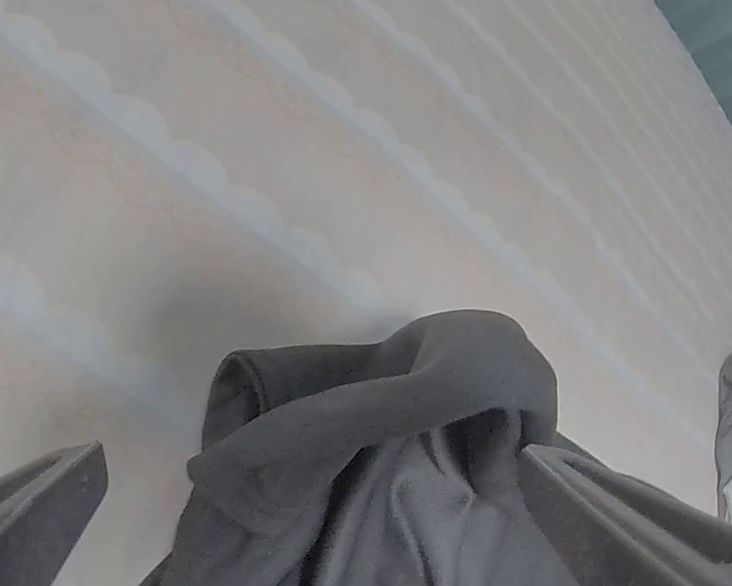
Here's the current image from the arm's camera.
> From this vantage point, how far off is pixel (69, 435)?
Depth: 123mm.
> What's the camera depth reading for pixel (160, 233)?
Approximately 149mm.
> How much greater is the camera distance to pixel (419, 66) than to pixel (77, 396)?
Something like 121mm.
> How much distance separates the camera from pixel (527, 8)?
About 361mm.
